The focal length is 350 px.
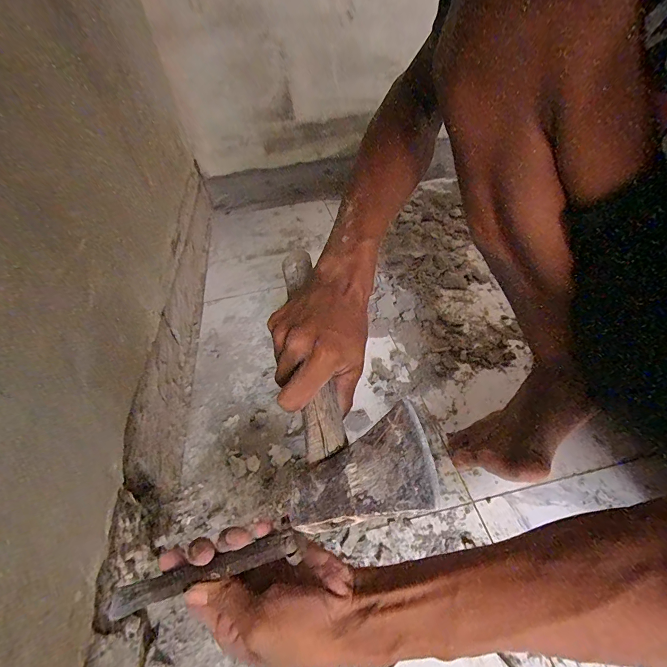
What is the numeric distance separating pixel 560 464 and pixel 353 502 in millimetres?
332

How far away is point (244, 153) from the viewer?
3.065 ft

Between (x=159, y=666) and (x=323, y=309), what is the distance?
1.123ft

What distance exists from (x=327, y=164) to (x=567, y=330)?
82.0 centimetres

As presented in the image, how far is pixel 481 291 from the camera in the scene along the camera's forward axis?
65.5cm

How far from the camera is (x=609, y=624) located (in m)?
0.196

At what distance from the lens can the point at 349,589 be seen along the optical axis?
0.794 ft

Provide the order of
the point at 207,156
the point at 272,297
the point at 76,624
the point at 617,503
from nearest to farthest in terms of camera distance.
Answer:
1. the point at 76,624
2. the point at 617,503
3. the point at 272,297
4. the point at 207,156

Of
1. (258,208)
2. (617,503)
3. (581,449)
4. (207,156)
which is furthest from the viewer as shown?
(258,208)

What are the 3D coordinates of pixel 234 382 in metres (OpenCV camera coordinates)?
(-0.155, 0.076, 0.547)

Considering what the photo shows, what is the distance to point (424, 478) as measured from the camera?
19.2 centimetres

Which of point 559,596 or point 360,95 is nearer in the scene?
point 559,596

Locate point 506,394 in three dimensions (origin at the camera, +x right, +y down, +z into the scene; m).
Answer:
(0.241, 0.085, 0.485)

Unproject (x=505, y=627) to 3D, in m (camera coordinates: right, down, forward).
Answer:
(0.104, 0.177, 0.210)

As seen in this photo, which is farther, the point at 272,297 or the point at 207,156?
the point at 207,156

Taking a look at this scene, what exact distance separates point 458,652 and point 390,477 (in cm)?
12.2

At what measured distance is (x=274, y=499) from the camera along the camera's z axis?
404 mm

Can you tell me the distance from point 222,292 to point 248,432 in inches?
14.17

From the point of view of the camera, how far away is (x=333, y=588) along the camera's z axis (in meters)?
0.244

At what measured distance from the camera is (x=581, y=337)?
37.5 centimetres

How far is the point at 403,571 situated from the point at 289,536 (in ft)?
0.285

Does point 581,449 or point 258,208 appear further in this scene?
point 258,208

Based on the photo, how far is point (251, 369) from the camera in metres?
0.565
